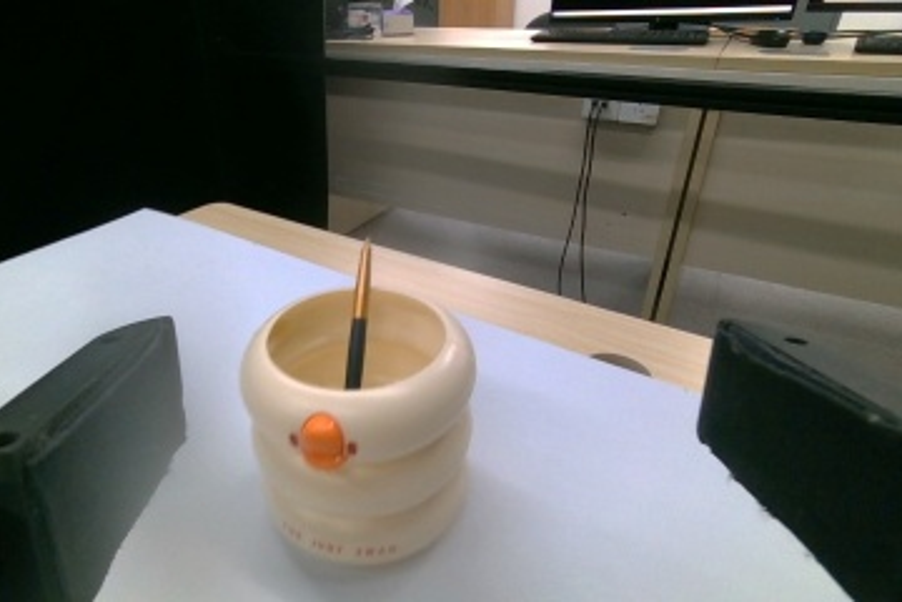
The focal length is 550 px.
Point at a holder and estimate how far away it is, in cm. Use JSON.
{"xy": [359, 420], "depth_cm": 20.1}
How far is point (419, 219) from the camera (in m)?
2.254
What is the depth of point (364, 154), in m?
1.795
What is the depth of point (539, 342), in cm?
39.6
